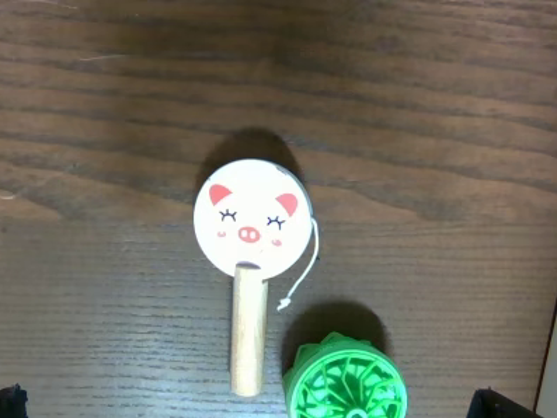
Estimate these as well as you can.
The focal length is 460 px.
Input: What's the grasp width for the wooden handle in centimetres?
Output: 1.5 centimeters
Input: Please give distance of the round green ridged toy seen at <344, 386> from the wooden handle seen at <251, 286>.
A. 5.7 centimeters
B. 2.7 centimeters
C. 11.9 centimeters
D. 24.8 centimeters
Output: A
